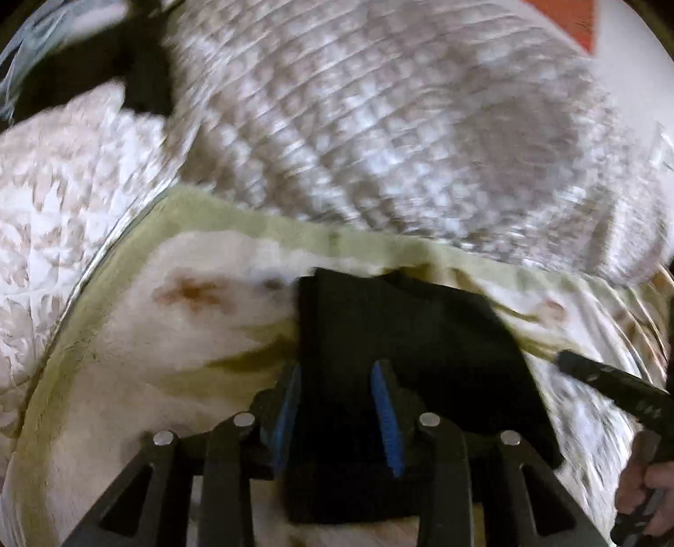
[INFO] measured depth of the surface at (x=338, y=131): 33.3 centimeters.
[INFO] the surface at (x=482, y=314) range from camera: 22.2 centimeters.
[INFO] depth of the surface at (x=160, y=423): 12.4 centimeters.
